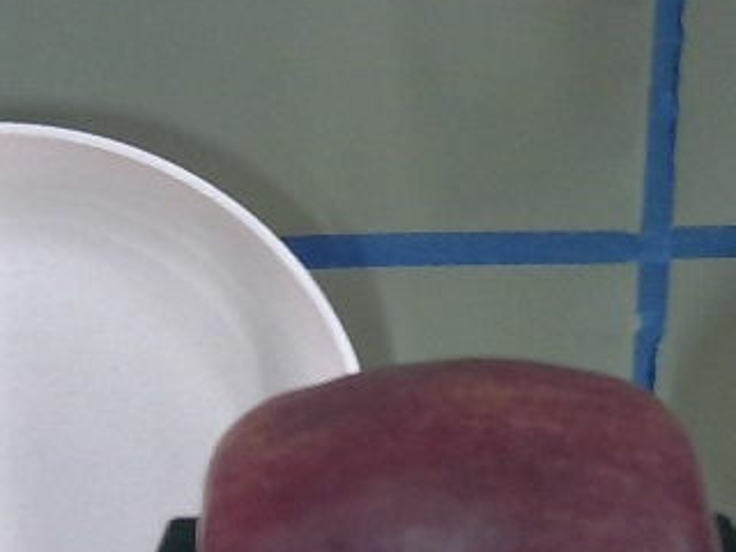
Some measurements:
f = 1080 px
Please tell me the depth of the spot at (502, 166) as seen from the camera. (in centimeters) 31.5 cm.
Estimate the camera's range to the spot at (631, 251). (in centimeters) 32.4 cm.
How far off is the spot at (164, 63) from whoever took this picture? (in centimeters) 29.8 cm.
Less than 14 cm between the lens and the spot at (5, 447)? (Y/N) N.
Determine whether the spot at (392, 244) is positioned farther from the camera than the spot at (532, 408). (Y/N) Y.
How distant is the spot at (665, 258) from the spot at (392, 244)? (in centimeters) 8.4 cm.
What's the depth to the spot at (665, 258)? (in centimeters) 32.6 cm.
